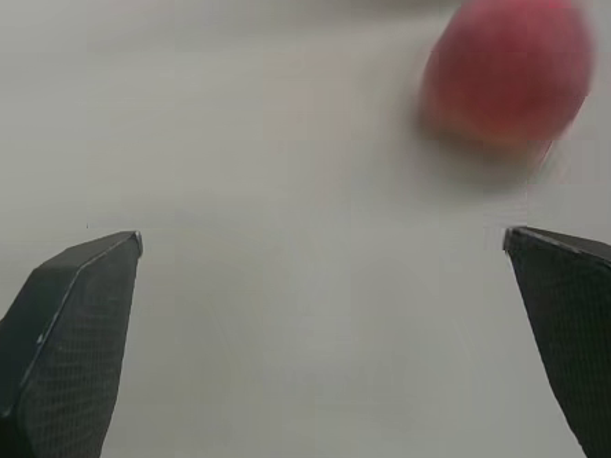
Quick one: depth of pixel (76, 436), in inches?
Roughly 2.6 in.
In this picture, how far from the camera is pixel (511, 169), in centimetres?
Depth: 21.3 cm.
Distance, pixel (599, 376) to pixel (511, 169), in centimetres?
approx 14.6 cm
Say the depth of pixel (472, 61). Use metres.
Around 0.183 m.
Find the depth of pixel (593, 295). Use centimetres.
It's roughly 8.0 cm from the lens.
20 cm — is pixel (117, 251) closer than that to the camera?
Yes
